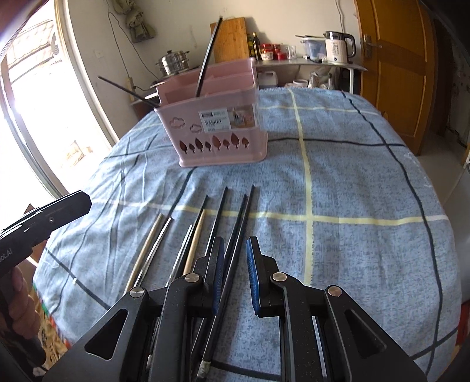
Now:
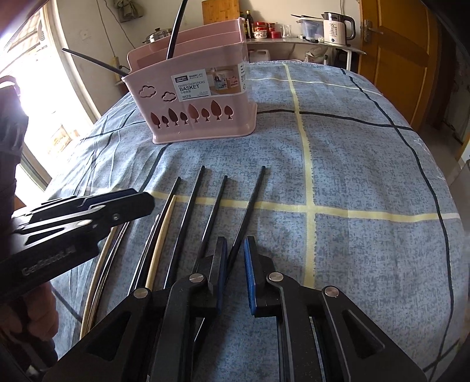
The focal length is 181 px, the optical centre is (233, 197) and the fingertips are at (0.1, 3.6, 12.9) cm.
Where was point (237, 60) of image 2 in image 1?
[252, 101]
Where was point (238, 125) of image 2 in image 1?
[253, 153]
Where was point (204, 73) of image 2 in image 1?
[226, 111]
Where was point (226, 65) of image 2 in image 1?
[243, 105]
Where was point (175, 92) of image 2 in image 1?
[201, 125]
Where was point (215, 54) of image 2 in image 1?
[234, 96]
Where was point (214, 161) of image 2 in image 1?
[234, 183]
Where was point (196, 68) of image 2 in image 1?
[220, 107]
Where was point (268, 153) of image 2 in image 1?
[277, 176]
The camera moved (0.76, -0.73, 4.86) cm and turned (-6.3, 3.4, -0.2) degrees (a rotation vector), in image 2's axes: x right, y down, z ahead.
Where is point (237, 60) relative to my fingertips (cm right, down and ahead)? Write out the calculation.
In image 1: (252, 101)
Lens distortion: too large to triangulate
Depth by eye ~ 13.7 cm
Right of the camera ~ 0.3 cm
Down from the camera ~ -13.1 cm
From the fingertips = (right, down, depth) - fingertips = (0.3, -13.1, 13.7) - (0.1, 3.6, 12.9) = (0.2, -16.7, 0.8) cm
Between the fingers? no
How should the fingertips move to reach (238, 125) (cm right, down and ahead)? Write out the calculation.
In image 1: (253, 153)
Lens distortion: small
Corrected for the turn = (253, 153) rotated by (6.3, -3.4, 0.2) degrees = (243, 132)
Disparity in y = 132 - 125 = 7 px, too small to triangulate
Depth by eye ~ 20.1 cm
Right of the camera ~ 0.6 cm
Down from the camera ~ -8.4 cm
From the fingertips = (right, down, depth) - fingertips = (0.6, -8.4, 20.1) - (0.1, 3.6, 12.9) = (0.5, -12.0, 7.2) cm
Between the fingers? no
